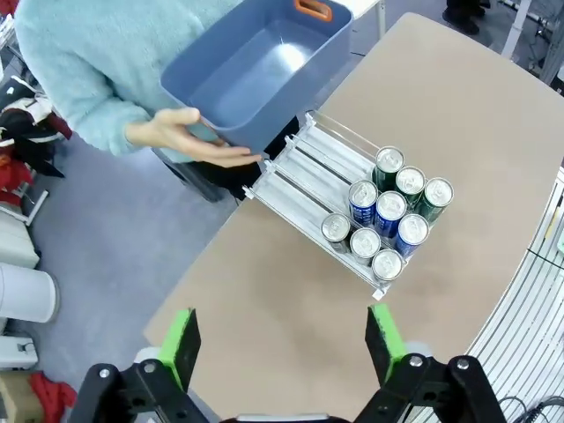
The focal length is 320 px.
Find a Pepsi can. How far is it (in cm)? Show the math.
Location: (392, 204)
Edge pixels: (376, 210), (401, 217)
Apparent span = sqrt((401 - 376)^2 + (217 - 210)^2) = 26 px
Real span: about 4.3 cm
Distance from the camera = focal length * real span / apparent span = 320 * 4.3 / 26 = 52.9 cm
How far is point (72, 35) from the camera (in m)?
0.36
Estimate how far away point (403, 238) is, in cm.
49.0
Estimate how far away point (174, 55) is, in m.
0.49
